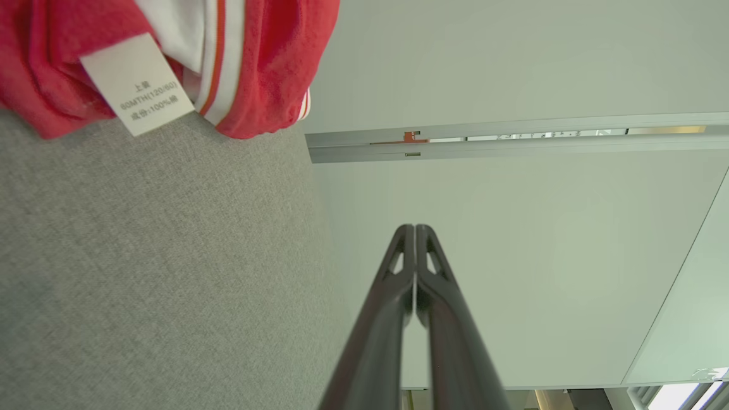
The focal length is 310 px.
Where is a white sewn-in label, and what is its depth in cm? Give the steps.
Location: (136, 85)
Opposite edges: (107, 102), (169, 65)
Apparent size = sqrt((169 - 107)**2 + (102 - 65)**2) = 72 px
Actual size ~ 2.7 cm
Depth = focal length * actual size / apparent size = 310 * 2.7 / 72 = 11.6 cm
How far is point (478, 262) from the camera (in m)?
0.86
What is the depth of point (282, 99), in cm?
19.0
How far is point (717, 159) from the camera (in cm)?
66.1
